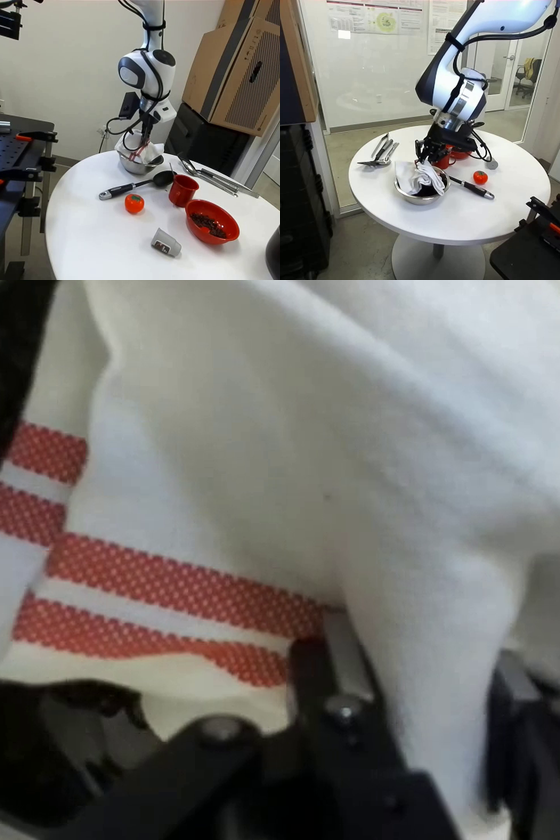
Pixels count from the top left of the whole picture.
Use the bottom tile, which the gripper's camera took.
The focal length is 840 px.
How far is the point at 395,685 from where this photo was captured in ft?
0.465

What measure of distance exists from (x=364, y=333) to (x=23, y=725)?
137 millimetres

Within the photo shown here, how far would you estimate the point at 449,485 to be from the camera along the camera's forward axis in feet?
0.447

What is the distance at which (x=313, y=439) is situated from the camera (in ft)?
0.469

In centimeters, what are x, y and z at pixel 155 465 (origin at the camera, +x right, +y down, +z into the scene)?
(-2.3, -1.8, 15.5)

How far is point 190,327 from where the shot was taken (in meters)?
0.145

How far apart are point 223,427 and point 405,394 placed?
1.37 inches

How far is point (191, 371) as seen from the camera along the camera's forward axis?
0.487 feet

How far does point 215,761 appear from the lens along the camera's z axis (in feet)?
0.372

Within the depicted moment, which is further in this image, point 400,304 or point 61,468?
point 61,468

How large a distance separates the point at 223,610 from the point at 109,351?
52mm

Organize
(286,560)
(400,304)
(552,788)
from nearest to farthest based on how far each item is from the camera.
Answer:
(552,788), (400,304), (286,560)

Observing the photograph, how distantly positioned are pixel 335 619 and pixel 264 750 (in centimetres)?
4.4

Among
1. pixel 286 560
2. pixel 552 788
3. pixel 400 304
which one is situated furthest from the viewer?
pixel 286 560

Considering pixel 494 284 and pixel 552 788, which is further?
pixel 494 284

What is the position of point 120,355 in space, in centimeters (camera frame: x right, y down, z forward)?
(-2.9, -3.7, 15.0)

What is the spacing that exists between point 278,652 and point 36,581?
0.160ft

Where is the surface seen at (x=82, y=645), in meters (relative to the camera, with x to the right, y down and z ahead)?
(-0.038, 0.016, 0.159)

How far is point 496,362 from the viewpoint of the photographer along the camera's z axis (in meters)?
0.137

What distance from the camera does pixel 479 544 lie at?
5.52 inches

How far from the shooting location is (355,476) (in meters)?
0.140

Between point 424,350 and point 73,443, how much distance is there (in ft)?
0.223
